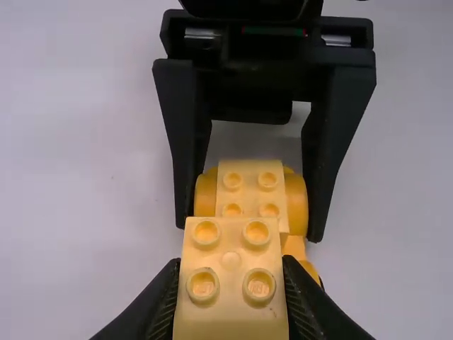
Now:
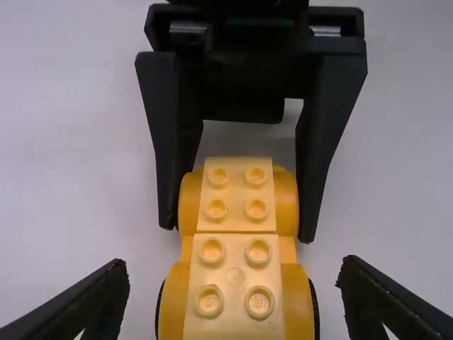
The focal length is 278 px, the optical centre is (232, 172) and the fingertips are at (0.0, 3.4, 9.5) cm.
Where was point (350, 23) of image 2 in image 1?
[360, 34]
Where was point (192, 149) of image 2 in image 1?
[203, 150]
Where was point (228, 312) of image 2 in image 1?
[224, 297]
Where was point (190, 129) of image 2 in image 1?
[202, 131]
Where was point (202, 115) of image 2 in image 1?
[212, 116]
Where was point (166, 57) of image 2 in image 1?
[184, 64]
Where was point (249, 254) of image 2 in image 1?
[246, 235]
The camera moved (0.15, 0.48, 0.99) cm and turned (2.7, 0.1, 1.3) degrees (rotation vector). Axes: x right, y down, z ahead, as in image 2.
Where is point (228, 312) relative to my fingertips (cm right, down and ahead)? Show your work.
In image 1: (224, 297)
Lens distortion: small
With the camera's turn undone = (224, 297) rotated by (-2.7, -0.1, -1.3) degrees = (226, 313)
Shift in x = 226 - 228 = -2 px, too small to triangulate
Depth ≈ 8.9 cm
Right of the camera = (x - centre x) · depth / focal length = (228 - 232) · 8.9 / 278 = -0.1 cm
Down from the camera = (y - centre y) · depth / focal length = (312 - 172) · 8.9 / 278 = 4.5 cm
Offset = (right, down, depth) - fingertips = (-0.1, 4.5, 8.9) - (0.0, 3.4, 9.5) = (-0.1, 1.1, -0.6) cm
Would the fingertips close on that exact spot? yes
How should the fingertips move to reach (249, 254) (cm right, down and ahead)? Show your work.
In image 1: (246, 235)
Lens distortion: small
With the camera's turn undone = (246, 235) rotated by (-2.7, -0.1, -1.3) degrees = (247, 249)
Shift in y = 249 - 254 = -5 px, too small to triangulate
Depth ≈ 9.8 cm
Right of the camera = (x - centre x) · depth / focal length = (249 - 232) · 9.8 / 278 = 0.6 cm
Down from the camera = (y - centre y) · depth / focal length = (254 - 172) · 9.8 / 278 = 2.9 cm
Offset = (right, down, depth) - fingertips = (0.6, 2.9, 9.8) - (0.0, 3.4, 9.5) = (0.6, -0.5, 0.3) cm
Would the fingertips close on that exact spot? maybe
